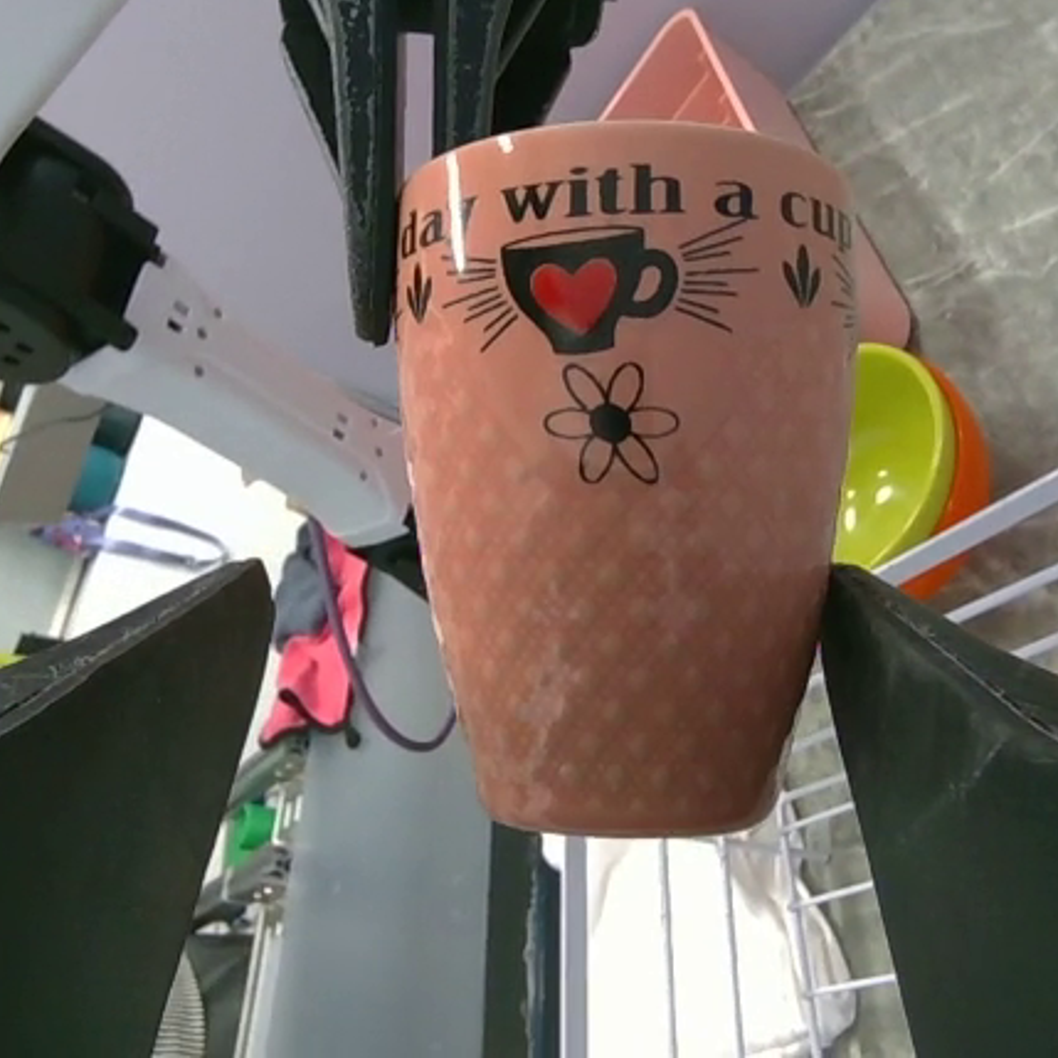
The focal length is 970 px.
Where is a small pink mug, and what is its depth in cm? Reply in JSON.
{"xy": [630, 294], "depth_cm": 11.3}
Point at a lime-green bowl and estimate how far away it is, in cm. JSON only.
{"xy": [903, 422], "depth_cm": 38.3}
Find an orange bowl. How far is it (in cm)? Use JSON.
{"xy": [975, 467], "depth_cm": 34.7}
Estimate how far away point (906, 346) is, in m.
0.461
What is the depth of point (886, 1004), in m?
0.352
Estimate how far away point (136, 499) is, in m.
2.642
